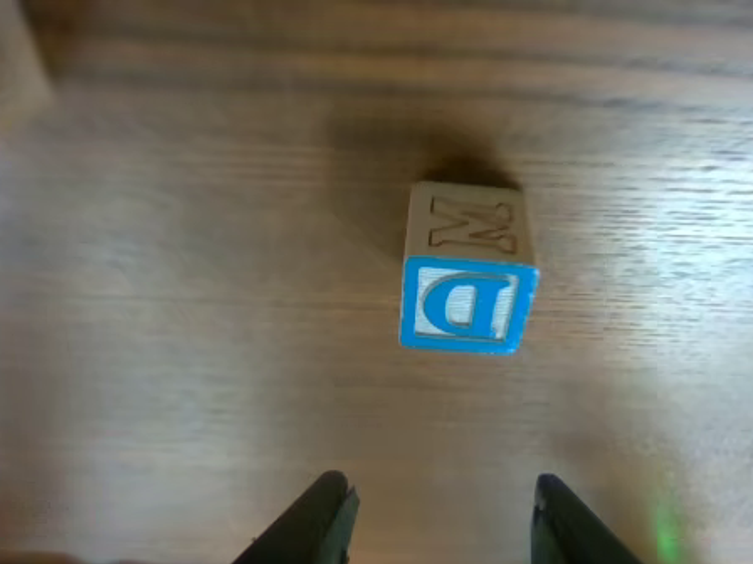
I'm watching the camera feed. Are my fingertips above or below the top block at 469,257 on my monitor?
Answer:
below
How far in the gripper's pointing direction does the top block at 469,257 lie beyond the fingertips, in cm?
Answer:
around 4.0cm
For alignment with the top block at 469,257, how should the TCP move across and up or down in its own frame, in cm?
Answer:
right 0.7cm, up 3.0cm
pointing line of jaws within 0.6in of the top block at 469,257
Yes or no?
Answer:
no
